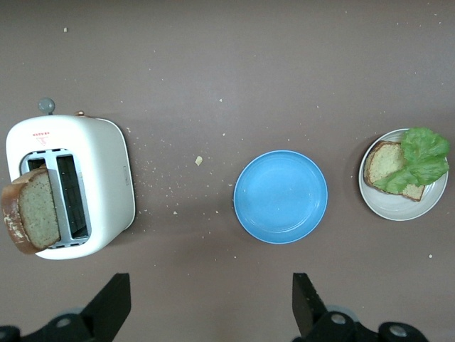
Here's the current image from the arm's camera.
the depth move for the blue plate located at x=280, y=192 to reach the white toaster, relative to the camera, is closer
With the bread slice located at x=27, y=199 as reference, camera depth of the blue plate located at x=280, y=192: farther.
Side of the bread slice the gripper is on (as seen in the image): right
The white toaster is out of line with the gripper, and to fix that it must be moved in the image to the right.
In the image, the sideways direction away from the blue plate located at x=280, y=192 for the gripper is left.
